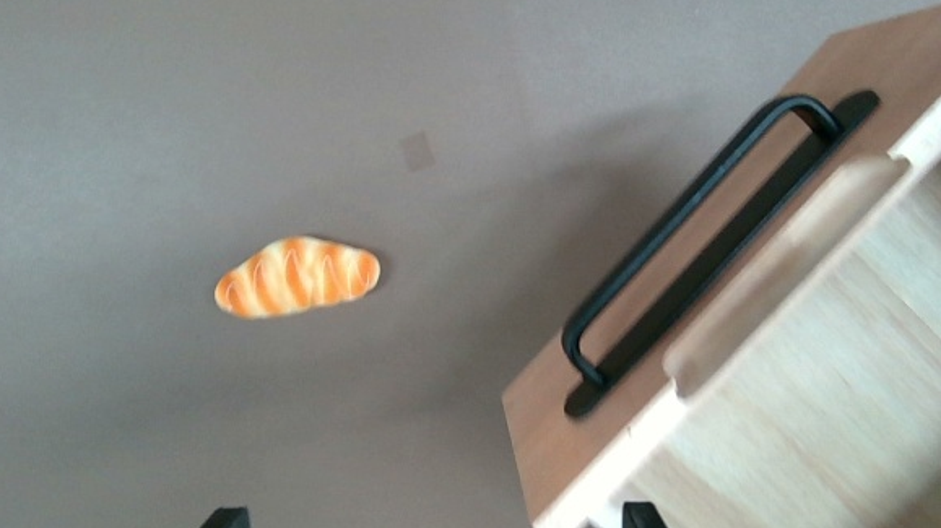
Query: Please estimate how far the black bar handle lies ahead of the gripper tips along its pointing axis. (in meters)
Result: About 0.139 m.
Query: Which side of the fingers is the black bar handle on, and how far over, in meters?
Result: Right: 0.172 m.
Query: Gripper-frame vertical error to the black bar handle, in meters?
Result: Up: 0.102 m.
